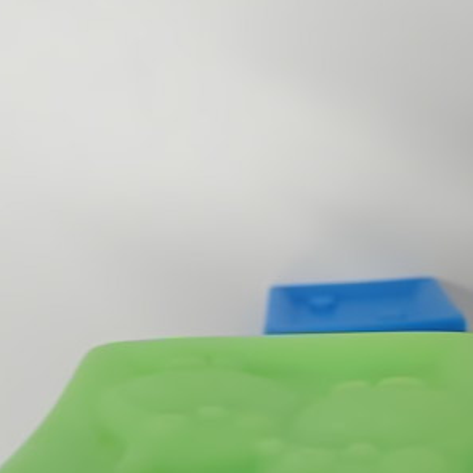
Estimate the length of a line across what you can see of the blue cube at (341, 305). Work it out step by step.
Actual span ≈ 5.4 cm
Opposite edges: (268, 306), (452, 304)
Span in the image = √((452 − 268)² + (306 − 304)²) = 184 px
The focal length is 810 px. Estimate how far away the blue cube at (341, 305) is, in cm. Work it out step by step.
Depth = focal length × actual span / span in the image = 810 × 5.4 / 184 = 23.8 cm
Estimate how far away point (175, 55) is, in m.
0.241
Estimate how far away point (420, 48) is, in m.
0.240
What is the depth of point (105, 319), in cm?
26.4
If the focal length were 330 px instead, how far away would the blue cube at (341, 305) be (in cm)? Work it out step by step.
Depth = focal length × actual span / span in the image = 330 × 5.4 / 184 = 9.7 cm
